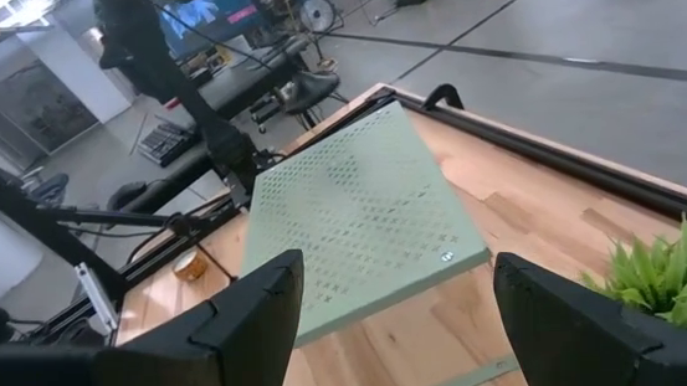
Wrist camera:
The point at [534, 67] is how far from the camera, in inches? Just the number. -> 101.4
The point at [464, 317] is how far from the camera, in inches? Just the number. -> 16.7
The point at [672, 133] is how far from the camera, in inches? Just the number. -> 64.2
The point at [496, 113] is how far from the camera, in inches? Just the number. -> 94.4
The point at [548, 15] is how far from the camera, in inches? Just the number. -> 120.1
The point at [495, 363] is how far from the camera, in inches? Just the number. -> 14.6
